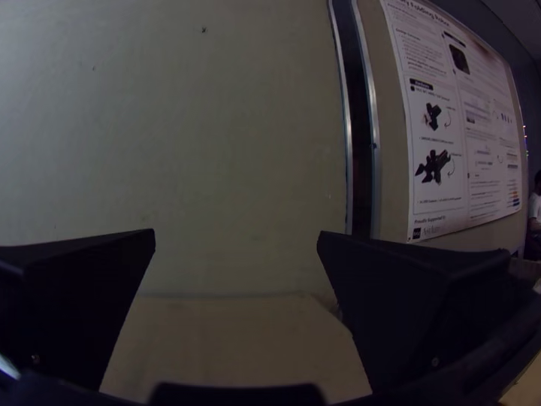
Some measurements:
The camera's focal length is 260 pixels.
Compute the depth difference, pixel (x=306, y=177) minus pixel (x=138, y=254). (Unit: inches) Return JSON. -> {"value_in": 20.9}
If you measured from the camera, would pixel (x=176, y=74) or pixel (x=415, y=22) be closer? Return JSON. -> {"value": "pixel (x=176, y=74)"}
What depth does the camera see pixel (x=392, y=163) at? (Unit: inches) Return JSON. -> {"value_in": 26.0}
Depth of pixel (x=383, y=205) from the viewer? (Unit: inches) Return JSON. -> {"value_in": 25.8}
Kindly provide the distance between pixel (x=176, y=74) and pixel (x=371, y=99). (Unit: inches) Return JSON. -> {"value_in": 20.4}
